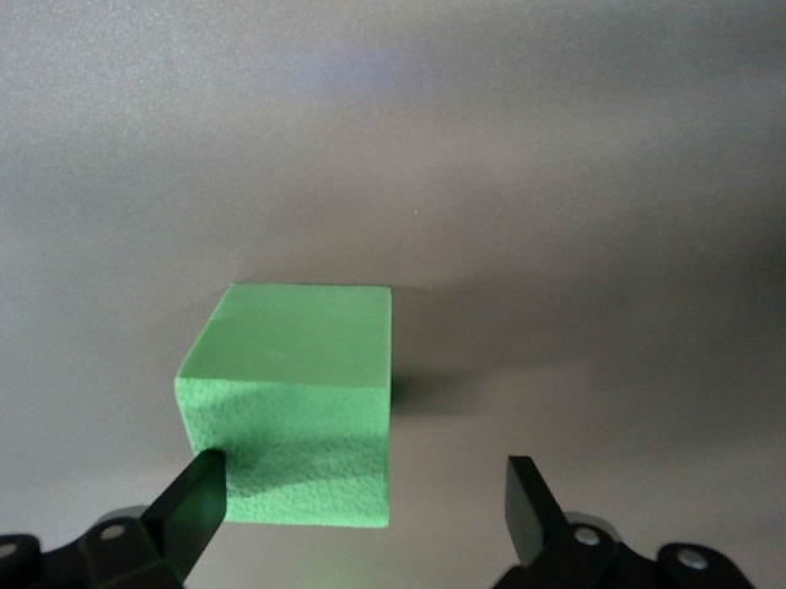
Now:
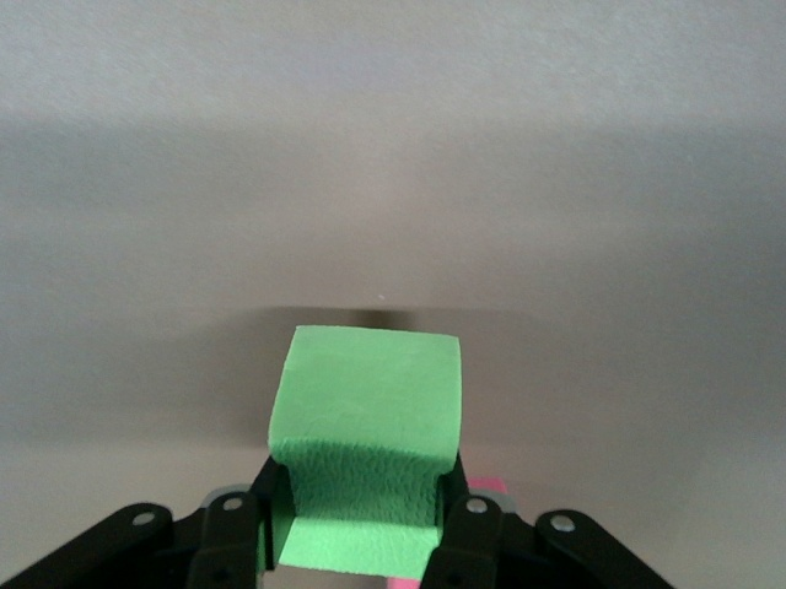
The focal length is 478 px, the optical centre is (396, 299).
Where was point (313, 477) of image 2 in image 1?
moved
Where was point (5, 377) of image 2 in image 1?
[640, 115]
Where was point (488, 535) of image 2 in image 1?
on the gripper
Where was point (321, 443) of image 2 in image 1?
moved
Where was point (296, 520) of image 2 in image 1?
moved
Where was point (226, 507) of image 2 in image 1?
on the gripper
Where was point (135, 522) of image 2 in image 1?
on the gripper
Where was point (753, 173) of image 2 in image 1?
out of view
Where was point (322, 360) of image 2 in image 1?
moved
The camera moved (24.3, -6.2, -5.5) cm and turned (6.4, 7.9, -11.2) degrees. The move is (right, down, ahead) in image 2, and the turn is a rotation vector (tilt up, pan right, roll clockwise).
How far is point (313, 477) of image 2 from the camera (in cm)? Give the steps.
In image 1: it moved, so can't triangulate
Depth ≈ 13.6 cm
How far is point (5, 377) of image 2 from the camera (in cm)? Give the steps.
In image 1: (640, 115)
Lens distortion: small
With the camera's turn undone = (640, 115) rotated by (-6.4, -7.9, 11.2) degrees = (579, 222)
Parallax in x = 579 - 5 = 574 px
Pixels from centre = 579 - 396 = 183 px
Depth = (focal length * move right - pixels from centre * move ahead) / parallax = (478 * 24.3 - 183 * (-5.5)) / 574 = (11615.4 - (-1006.5)) / 574 = 12621.9 / 574 = 22.0 cm
